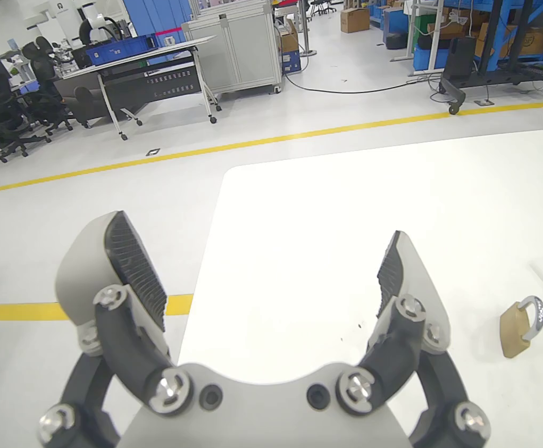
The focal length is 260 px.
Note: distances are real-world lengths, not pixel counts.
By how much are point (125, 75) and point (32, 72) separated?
209.9 centimetres

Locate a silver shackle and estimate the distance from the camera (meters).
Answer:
[541,313], 0.196 meters

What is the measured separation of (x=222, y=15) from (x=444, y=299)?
10.544ft

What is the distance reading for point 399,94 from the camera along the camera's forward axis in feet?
7.784

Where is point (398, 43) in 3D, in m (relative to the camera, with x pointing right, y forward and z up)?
(1.935, 3.707, 2.743)

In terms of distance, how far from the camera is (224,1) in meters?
2.615

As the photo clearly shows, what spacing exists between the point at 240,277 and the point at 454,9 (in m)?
3.666

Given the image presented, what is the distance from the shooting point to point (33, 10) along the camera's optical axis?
2.994m

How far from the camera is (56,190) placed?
224.2 cm

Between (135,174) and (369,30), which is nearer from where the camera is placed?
(135,174)

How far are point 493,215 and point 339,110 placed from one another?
2266 mm

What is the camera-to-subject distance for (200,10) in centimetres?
255.8

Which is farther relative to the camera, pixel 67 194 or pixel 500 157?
pixel 67 194

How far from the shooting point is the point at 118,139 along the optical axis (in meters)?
2.822

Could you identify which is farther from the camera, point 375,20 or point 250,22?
point 375,20

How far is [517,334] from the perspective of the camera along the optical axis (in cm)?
21.8

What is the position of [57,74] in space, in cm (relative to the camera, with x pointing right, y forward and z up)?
(-289.5, 320.7, 201.4)

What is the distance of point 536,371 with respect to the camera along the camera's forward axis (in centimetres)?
21.6
